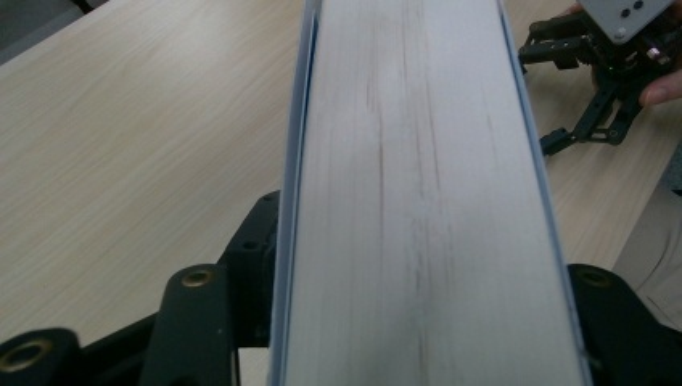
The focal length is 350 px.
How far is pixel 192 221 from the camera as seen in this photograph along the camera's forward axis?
0.31 m

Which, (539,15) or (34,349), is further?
(539,15)

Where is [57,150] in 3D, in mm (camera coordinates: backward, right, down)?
(-336, -276, -42)

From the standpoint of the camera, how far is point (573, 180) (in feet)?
1.04

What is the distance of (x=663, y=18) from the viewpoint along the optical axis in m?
0.24

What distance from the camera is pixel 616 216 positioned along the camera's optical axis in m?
0.30

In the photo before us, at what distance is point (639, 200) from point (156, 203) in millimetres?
433

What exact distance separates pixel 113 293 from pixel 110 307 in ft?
0.04

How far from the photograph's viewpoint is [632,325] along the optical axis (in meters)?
0.07

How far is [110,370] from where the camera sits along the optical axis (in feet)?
0.23

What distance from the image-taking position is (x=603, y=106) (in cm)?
28.5

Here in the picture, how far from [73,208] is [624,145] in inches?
20.41

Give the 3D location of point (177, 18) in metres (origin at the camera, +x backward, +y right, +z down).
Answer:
(-0.409, -0.193, -0.206)

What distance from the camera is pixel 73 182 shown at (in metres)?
0.32

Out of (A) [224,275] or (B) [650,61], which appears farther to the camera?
(B) [650,61]

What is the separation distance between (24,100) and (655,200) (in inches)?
26.94

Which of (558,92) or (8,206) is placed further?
(558,92)

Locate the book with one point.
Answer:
[419,161]
